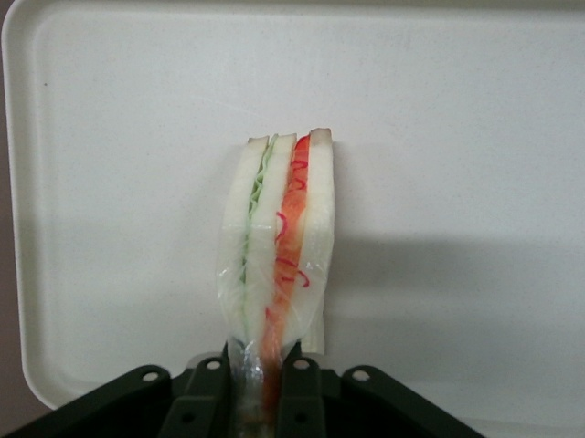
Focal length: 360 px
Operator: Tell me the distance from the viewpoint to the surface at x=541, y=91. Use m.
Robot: 0.197 m.
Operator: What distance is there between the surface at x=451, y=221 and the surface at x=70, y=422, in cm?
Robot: 19.9 cm.
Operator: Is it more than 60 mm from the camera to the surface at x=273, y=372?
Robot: Yes.
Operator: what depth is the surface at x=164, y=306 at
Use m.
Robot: 0.230 m.
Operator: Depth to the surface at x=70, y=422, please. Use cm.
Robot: 9.0 cm.
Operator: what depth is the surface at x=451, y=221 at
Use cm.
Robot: 21.0 cm.
